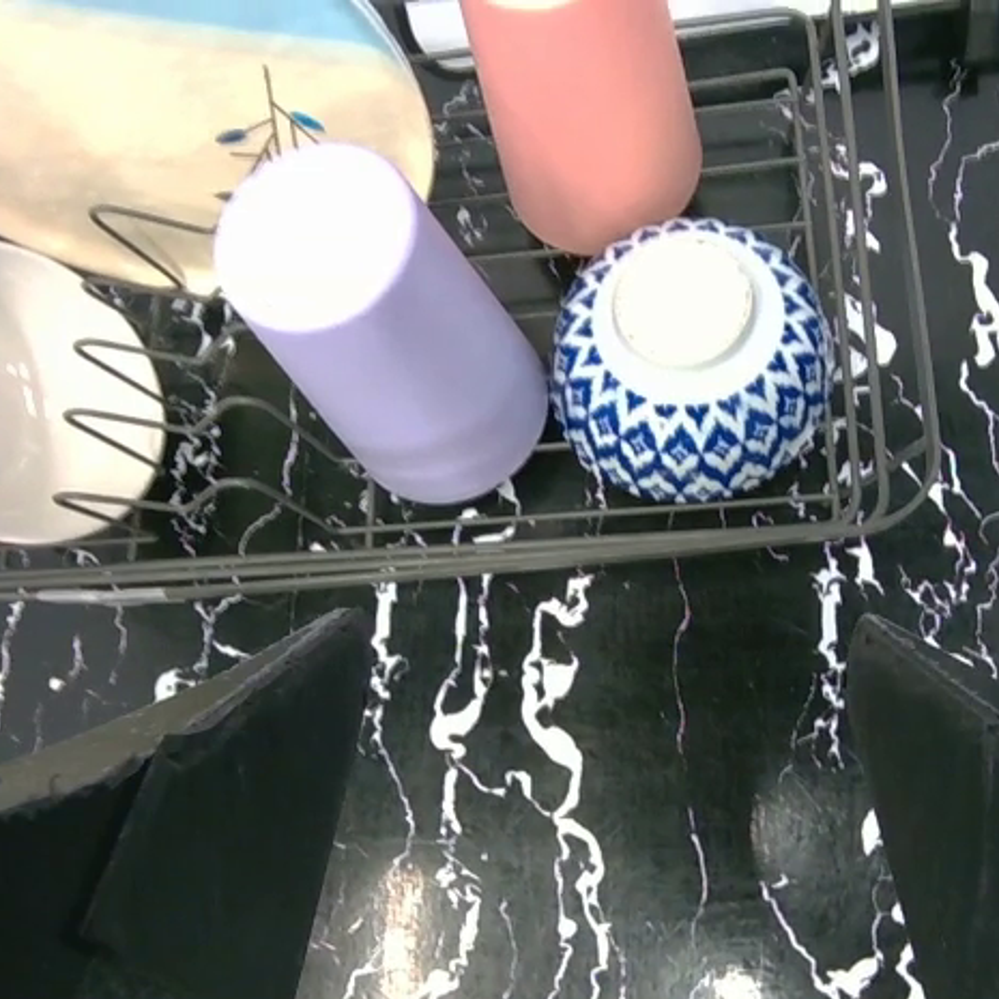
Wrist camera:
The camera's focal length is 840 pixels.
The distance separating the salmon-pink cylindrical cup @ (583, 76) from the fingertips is 204 millimeters.
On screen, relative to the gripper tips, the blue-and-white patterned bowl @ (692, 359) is higher.
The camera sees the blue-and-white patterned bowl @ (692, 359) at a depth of 293 millimeters.
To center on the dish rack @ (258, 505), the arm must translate left.
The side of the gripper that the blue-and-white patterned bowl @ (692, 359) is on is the right.
